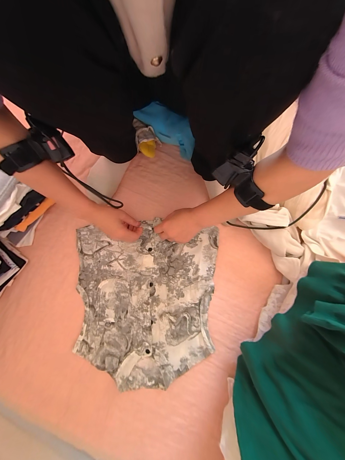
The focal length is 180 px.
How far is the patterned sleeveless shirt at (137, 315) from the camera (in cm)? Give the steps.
Opposite edges: (155, 219), (155, 389)
Actual size ≈ 42.9 cm
Size in pixels = 389 - 219 = 170 px
Depth = focal length × actual size / size in pixels = 180 × 42.9 / 170 = 45.4 cm
